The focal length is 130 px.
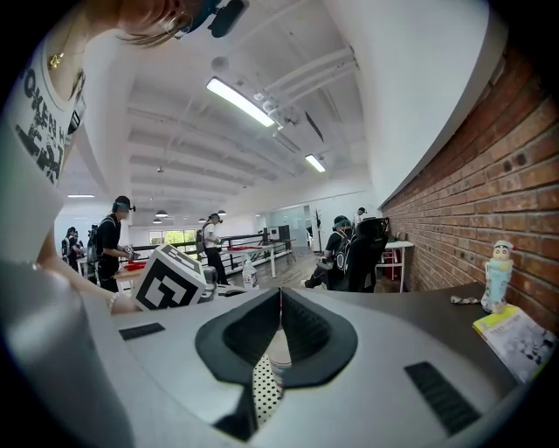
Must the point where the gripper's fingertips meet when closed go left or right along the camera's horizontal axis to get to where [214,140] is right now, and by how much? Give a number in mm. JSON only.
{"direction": "left", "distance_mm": 1586}

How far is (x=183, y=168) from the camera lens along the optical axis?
3676 mm

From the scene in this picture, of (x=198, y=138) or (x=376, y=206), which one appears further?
(x=376, y=206)

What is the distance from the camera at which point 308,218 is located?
16.999 feet

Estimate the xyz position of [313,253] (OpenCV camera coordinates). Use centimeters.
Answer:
(126.5, 119.1, 506.6)

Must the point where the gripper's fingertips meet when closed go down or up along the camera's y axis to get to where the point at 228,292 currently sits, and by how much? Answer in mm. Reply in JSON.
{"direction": "down", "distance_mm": 54}

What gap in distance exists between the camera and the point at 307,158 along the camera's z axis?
3.210 m

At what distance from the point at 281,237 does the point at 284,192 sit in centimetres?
216.8

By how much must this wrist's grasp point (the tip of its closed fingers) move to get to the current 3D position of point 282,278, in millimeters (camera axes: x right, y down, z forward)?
(39, 1217, 2781)

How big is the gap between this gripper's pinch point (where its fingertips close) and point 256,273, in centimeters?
61.4

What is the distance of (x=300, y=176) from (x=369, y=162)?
270.7cm

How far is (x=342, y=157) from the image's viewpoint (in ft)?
12.413

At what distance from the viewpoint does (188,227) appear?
4986 millimetres

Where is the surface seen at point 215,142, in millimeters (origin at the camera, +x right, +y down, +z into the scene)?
(-1753, -2157, 2979)

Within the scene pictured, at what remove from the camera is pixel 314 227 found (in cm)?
500.7

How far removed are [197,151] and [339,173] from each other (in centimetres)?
472.8

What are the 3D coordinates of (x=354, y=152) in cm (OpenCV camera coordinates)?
(221.2, -213.6, 342.4)

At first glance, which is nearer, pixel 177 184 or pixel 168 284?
pixel 168 284

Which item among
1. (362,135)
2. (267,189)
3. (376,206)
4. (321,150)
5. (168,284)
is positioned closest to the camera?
(168,284)

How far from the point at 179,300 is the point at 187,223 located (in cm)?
630.5

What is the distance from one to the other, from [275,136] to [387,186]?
2.119 metres

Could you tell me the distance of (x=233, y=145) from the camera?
3092mm

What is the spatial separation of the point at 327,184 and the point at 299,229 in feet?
6.855

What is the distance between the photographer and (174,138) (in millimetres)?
2433

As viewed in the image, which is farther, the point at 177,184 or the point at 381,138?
the point at 177,184

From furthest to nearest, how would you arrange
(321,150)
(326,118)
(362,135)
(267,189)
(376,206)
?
(267,189)
(376,206)
(321,150)
(362,135)
(326,118)

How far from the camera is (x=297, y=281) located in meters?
2.633
